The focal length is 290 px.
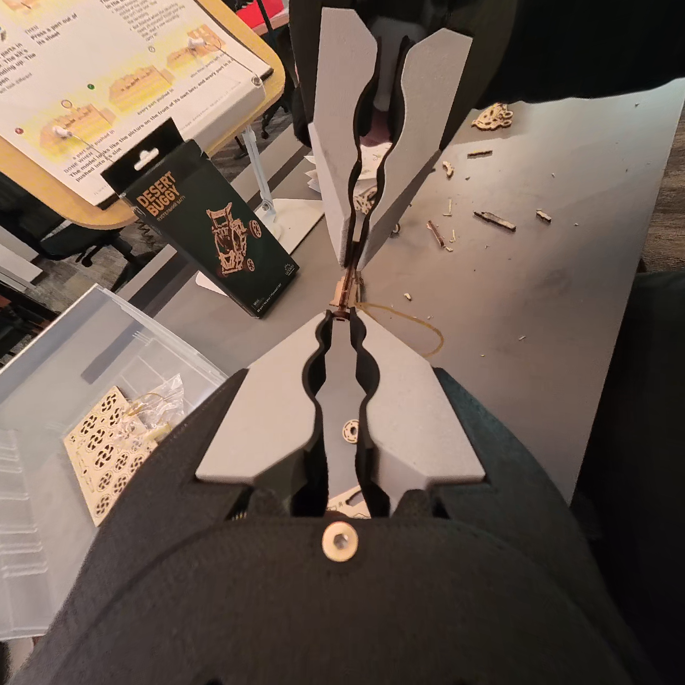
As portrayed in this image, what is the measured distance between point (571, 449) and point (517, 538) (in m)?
0.19

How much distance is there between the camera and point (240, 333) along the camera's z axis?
0.39 m

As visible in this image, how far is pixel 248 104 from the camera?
0.35 meters

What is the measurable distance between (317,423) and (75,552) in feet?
1.26

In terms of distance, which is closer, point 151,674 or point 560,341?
point 151,674

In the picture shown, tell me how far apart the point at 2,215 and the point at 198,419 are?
90.06 inches

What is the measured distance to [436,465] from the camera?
0.215 ft

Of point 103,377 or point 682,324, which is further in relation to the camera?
point 103,377

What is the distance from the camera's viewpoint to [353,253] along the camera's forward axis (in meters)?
0.15

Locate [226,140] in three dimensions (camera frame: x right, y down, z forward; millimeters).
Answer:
(-145, -253, 360)

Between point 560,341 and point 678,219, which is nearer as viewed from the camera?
point 560,341

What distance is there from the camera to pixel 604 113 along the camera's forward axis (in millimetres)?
365

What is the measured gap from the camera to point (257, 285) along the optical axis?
367 mm

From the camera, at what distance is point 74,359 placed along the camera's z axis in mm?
397

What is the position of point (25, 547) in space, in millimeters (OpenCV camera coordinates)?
(-263, 170, 238)

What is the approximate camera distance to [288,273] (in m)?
0.39

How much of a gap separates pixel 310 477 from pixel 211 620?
3.6 cm
